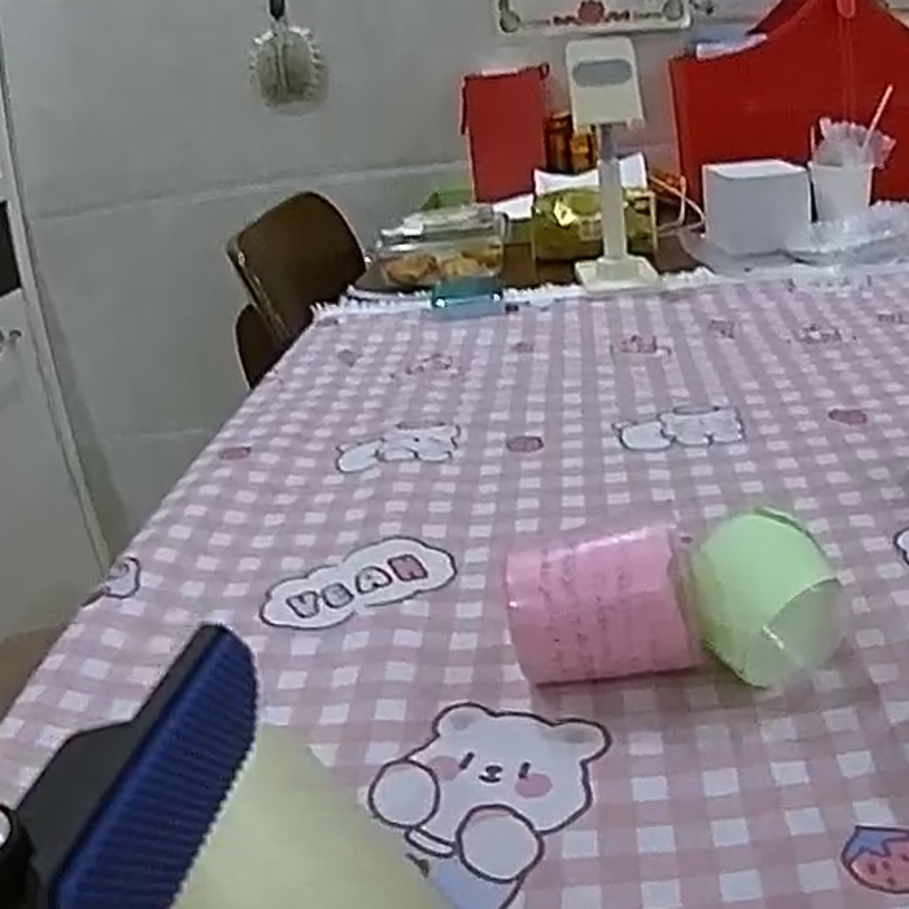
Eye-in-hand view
1. Which has fewer pixel columns between it and the image's left edge: the pink cup at (592,607) or the green cup at (764,586)?
the pink cup
2. If the green cup at (764,586) were knocked directly away from the pink cup at (592,607), would it slide toward the right or left edge of the picture?
right
